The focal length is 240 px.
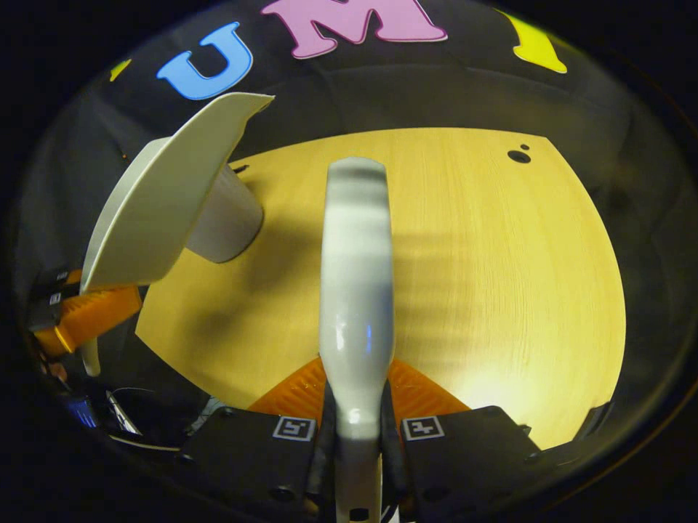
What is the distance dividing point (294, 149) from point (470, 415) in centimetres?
82.2

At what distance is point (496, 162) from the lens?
38.2 centimetres

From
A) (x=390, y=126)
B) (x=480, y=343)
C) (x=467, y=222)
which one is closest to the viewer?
(x=480, y=343)

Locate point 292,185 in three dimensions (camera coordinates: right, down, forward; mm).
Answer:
(-142, -218, 546)

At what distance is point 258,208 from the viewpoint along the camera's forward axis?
494 millimetres

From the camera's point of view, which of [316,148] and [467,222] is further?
[316,148]

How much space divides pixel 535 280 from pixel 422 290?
0.567ft

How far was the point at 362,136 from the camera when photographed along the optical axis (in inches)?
22.74

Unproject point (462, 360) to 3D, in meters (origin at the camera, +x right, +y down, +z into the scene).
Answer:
(0.141, 0.138, 0.238)

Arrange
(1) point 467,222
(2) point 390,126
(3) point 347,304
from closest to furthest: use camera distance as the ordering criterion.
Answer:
(3) point 347,304, (1) point 467,222, (2) point 390,126

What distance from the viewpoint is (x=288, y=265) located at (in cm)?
41.0

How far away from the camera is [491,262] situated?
28.9 centimetres

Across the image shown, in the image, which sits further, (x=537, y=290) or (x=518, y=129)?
(x=518, y=129)

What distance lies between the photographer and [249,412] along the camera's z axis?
0.07 metres

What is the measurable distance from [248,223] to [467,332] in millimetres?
464

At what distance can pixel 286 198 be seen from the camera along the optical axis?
52.3 centimetres

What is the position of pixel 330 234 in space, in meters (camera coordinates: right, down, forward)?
(-0.009, -0.015, 0.115)

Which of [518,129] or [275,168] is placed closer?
[518,129]

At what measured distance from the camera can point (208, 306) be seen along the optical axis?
0.43 meters

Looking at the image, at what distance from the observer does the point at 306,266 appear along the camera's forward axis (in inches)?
15.54

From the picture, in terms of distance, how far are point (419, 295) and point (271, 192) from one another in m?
0.48

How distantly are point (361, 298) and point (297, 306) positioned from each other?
28.0 centimetres

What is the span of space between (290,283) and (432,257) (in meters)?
0.24
